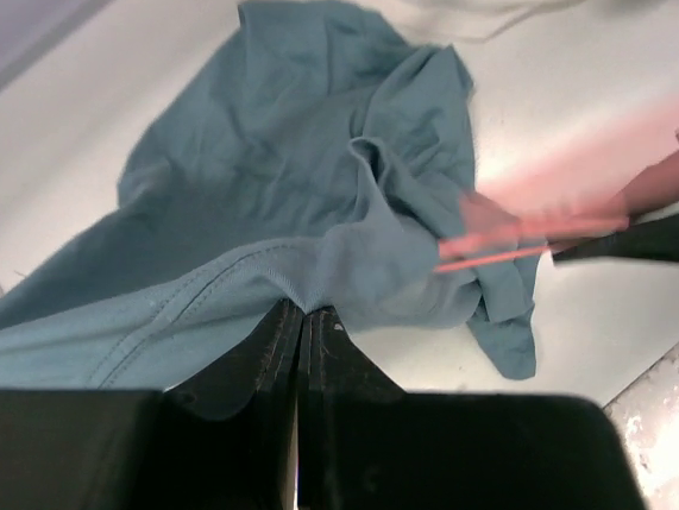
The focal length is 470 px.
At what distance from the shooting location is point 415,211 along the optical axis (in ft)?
1.406

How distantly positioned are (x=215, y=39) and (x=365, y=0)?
176 mm

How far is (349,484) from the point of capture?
0.030 meters

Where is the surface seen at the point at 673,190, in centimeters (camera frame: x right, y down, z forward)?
(15.5, -3.0, 22.0)

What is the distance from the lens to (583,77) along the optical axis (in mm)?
512

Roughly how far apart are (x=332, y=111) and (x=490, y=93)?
0.579ft

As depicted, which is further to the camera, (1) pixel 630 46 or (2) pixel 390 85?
(1) pixel 630 46

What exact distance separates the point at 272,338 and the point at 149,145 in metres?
0.470

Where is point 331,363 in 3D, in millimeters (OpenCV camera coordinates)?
(-2, 21, 91)

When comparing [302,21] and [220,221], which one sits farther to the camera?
[302,21]

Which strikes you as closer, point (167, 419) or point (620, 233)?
point (167, 419)

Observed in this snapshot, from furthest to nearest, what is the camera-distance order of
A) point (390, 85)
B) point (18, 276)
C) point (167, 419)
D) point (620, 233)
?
1. point (18, 276)
2. point (390, 85)
3. point (620, 233)
4. point (167, 419)

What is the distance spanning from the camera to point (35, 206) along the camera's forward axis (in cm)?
51.5

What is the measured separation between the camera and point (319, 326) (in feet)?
0.376

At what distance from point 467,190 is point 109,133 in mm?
405

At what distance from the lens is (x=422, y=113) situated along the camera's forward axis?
0.463 metres

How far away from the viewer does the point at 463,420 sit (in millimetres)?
33

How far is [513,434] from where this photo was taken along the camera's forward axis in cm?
3.2

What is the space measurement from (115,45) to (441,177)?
40.6 cm

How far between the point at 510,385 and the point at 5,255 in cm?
57.4

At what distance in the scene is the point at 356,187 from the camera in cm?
47.4

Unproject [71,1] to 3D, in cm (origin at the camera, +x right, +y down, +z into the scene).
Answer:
(-31.7, -30.1, 53.5)

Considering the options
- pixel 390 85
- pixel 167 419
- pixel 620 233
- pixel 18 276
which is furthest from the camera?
pixel 18 276
